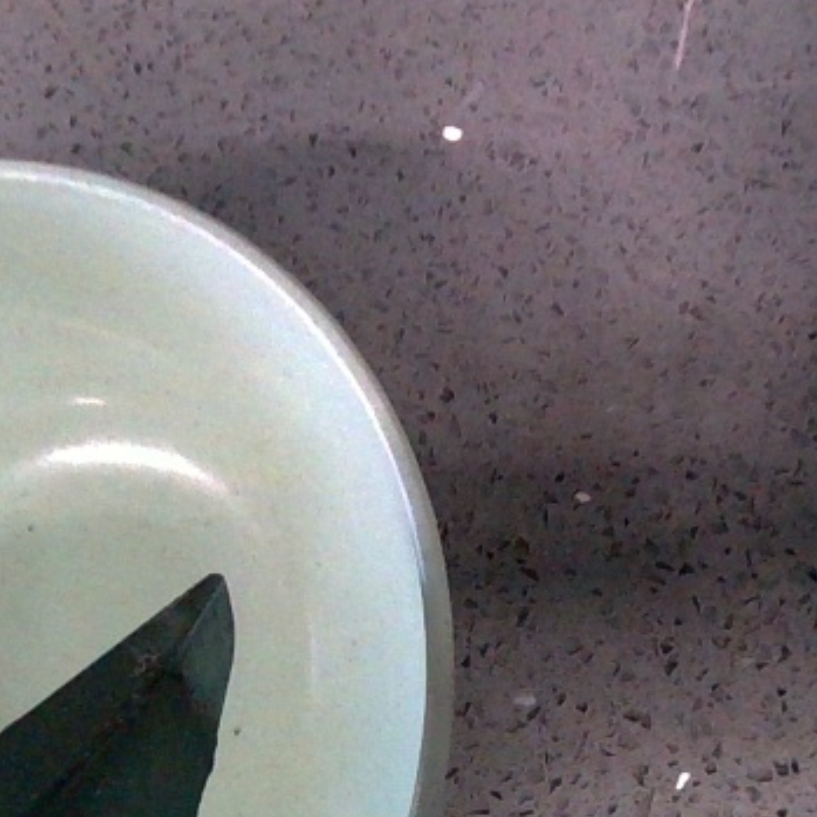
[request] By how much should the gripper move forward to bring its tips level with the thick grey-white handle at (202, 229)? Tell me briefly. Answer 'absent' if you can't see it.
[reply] absent
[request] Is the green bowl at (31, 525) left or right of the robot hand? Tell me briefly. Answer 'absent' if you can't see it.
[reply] Hmm, left.
